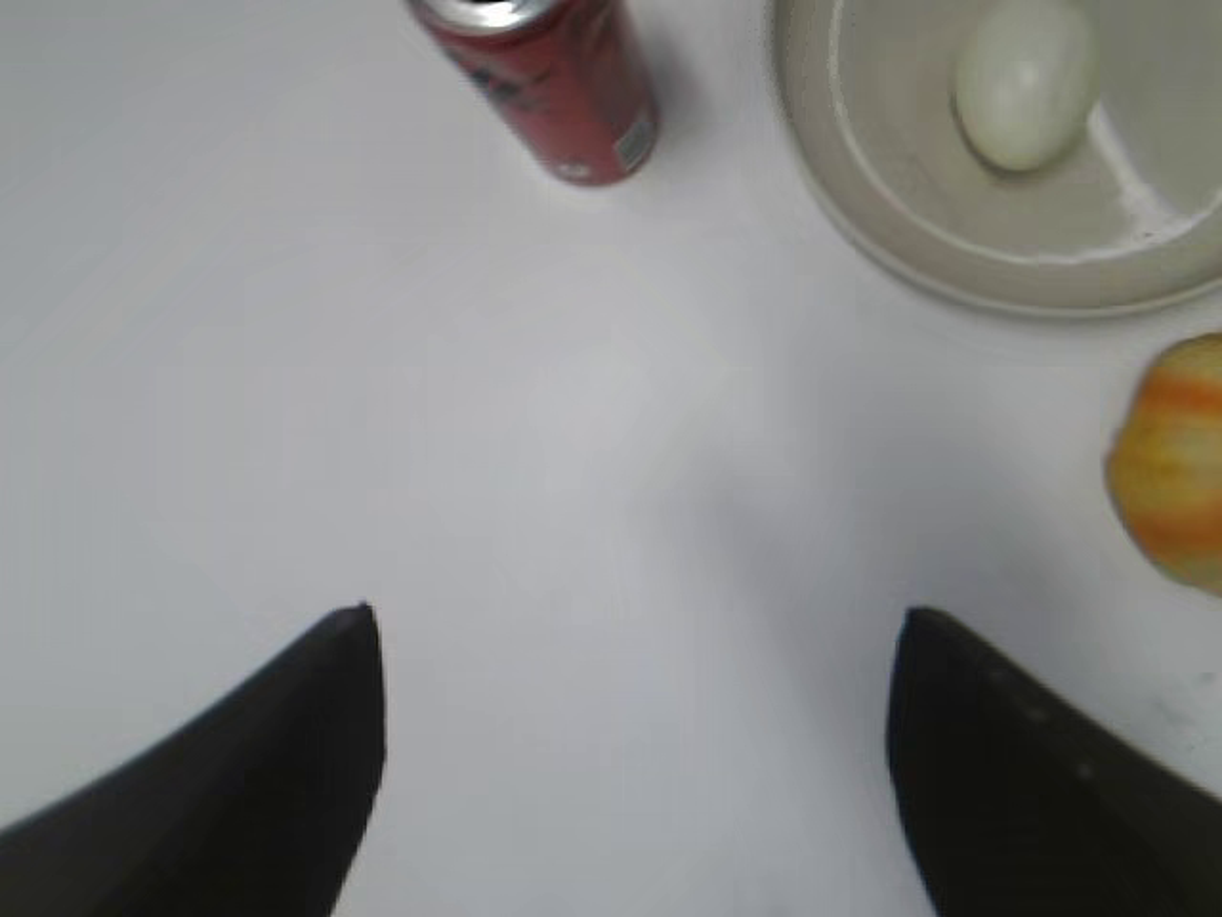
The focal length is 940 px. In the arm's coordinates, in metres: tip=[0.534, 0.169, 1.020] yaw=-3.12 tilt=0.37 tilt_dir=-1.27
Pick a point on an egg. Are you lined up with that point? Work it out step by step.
Egg: at (1028, 65)
Spot straight below the gripper: (687, 502)
Offset right in the image ≈ 0.117 m
Offset up in the image ≈ 0.157 m
Image right, in the arm's axes = (cos(yaw), sin(yaw)) = (cos(-3.12), sin(-3.12)) = (-1.000, -0.022)
Image up, in the arm's axes = (-sin(yaw), cos(yaw)) = (0.022, -1.000)
Move = offset right × image right + offset up × image up = 0.117 × (-1.000, -0.022) + 0.157 × (0.022, -1.000) = (-0.114, -0.160) m
New position = tip + move = (0.534, 0.169) + (-0.114, -0.160) = (0.420, 0.009) m
Length of the move = √((-0.114)² + (-0.160)²) = 0.196 m
Lined up (within 0.02 m)? 0.196 ≥ 0.02, so no
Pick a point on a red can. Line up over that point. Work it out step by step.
Red can: at (558, 65)
Spot straight below the gripper: (687, 502)
Offset right in the image ≈ -0.035 m
Offset up in the image ≈ 0.134 m
Image right, in the arm's axes = (cos(yaw), sin(yaw)) = (cos(-3.12), sin(-3.12)) = (-1.000, -0.022)
Image up, in the arm's axes = (-sin(yaw), cos(yaw)) = (0.022, -1.000)
Move = offset right × image right + offset up × image up = -0.035 × (-1.000, -0.022) + 0.134 × (0.022, -1.000) = (0.038, -0.133) m
New position = tip + move = (0.534, 0.169) + (0.038, -0.133) = (0.572, 0.036) m
Length of the move = √(0.038² + (-0.133)²) = 0.138 m
Already lined up (within 0.02 m)? 0.138 ≥ 0.02, so no
